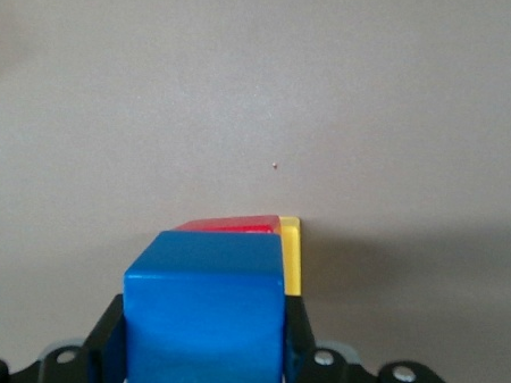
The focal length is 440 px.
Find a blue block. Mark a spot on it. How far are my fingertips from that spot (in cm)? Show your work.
Where the fingertips would meet: pixel (211, 319), depth ≈ 16.4 cm
Blue block: pixel (203, 293), depth ≈ 13.6 cm
Ahead = object depth - fingertip depth = 13.6 - 16.4 = -2.8 cm
Right of the fingertips ≈ 0.0 cm
Down from the fingertips ≈ -1.8 cm
Straight-line distance = √(ahead² + right² + down²) = √((-2.8)² + 0.0² + (-1.8)²) = 3.3 cm
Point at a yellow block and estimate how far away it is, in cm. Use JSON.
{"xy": [288, 223], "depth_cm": 26.6}
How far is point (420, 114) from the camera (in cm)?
26.9
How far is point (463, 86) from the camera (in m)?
0.266
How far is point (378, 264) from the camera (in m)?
0.272
